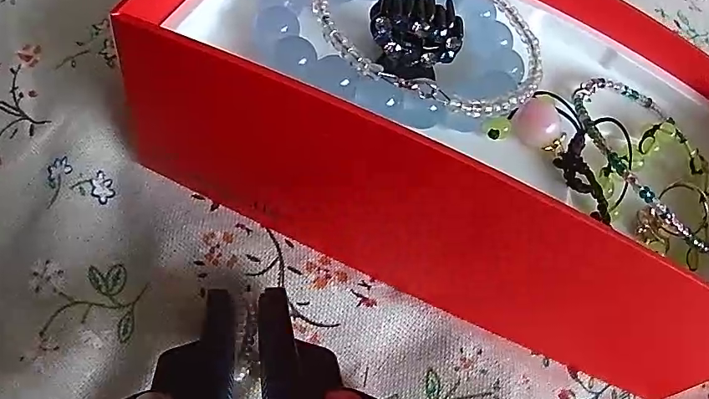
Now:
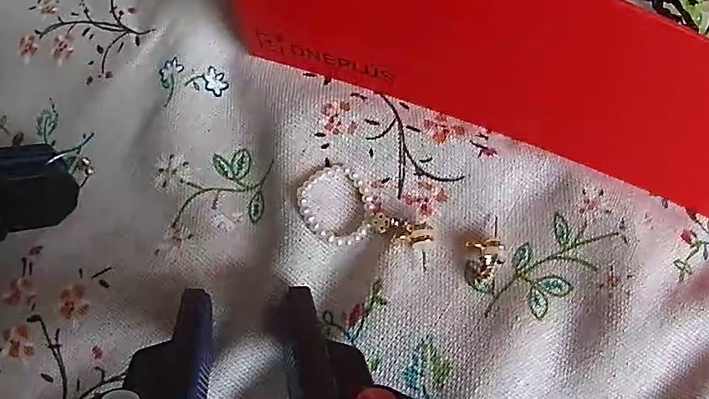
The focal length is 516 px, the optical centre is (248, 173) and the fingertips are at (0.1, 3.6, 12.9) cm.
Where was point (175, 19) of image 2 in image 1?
[73, 114]
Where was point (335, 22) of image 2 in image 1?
[228, 157]
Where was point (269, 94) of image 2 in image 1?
[154, 211]
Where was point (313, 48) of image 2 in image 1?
[204, 175]
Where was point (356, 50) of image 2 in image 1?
[246, 187]
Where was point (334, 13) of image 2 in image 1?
[227, 149]
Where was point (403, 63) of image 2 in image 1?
[291, 206]
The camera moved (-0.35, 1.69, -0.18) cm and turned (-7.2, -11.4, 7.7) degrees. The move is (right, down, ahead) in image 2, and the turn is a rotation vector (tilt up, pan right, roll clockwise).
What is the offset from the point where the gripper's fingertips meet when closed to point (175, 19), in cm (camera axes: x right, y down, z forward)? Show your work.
Match in image 1: (73, 114)
Lens distortion: too large to triangulate
Estimated depth ≈ 16.0 cm
Right of the camera ≈ -2.3 cm
Down from the camera ≈ -5.0 cm
From the fingertips = (right, down, depth) - fingertips = (-2.3, -5.0, 16.0) - (0.1, 3.6, 12.9) = (-2.4, -8.6, 3.1) cm
Between the fingers? no
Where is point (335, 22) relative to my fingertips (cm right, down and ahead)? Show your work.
Match in image 1: (228, 157)
Lens distortion: too large to triangulate
Estimated depth ≈ 12.2 cm
Right of the camera ≈ 2.2 cm
Down from the camera ≈ -3.7 cm
From the fingertips = (right, down, depth) - fingertips = (2.2, -3.7, 12.2) - (0.1, 3.6, 12.9) = (2.1, -7.3, -0.7) cm
Between the fingers? no
